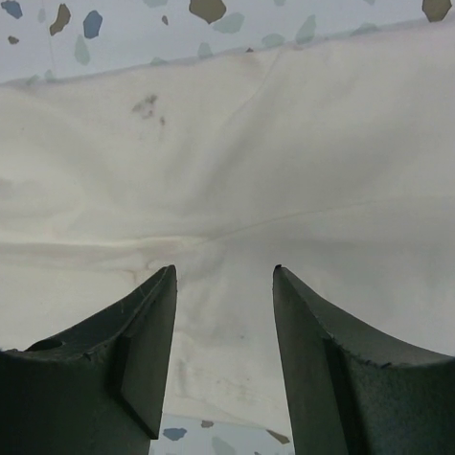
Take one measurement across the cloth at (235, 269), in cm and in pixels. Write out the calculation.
Actual size ≈ 23.4 cm
Opposite edges: (202, 62), (261, 426)
Size in pixels = √((261 - 202)² + (426 - 62)²) = 369 px
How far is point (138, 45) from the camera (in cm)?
21.5
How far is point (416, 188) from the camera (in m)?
0.195
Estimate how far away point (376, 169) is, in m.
0.198
